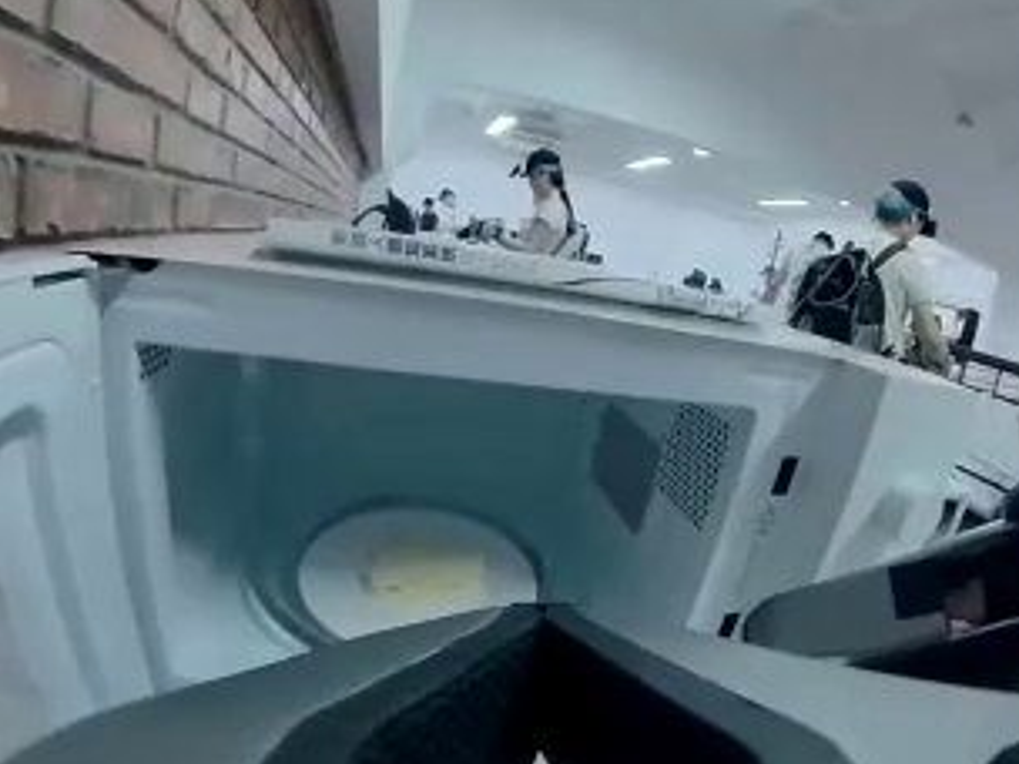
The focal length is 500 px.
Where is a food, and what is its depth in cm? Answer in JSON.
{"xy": [417, 571], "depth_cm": 31.7}
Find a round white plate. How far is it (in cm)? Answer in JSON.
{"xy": [326, 578], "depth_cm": 29.2}
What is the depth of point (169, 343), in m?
0.168
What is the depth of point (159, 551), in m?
0.196
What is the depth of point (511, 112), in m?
3.560
